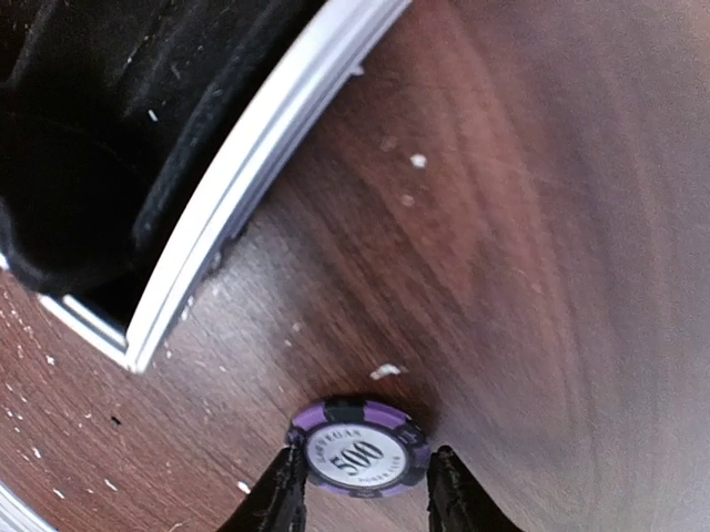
**Estimate the camera's range to point (554, 192). (Unit: mm)**
72

**Camera distance of point (514, 386) in mm?**
90

**Who is nearer to the camera, point (158, 224) or point (611, 386)?**
point (158, 224)

**i need the depth for point (286, 479)
(Unit: mm)**
73

**the depth at point (398, 114) in mm?**
67

